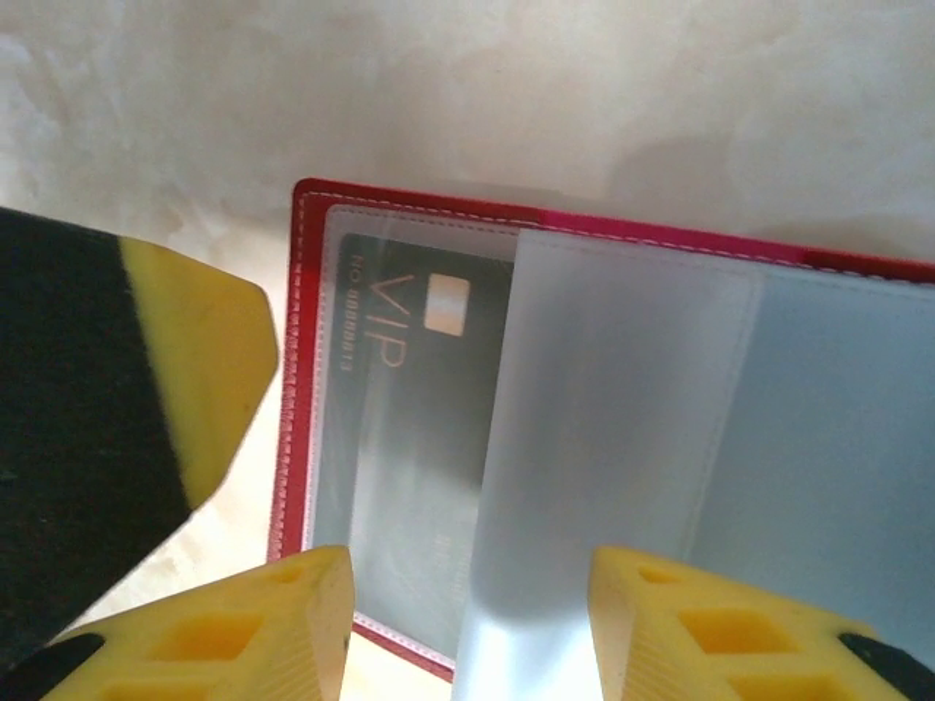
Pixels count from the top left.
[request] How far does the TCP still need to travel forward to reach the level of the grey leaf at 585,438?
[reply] 16mm
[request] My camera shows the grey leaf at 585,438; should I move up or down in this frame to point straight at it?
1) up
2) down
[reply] 1)
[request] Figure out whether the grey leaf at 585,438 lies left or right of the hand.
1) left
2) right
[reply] 2)
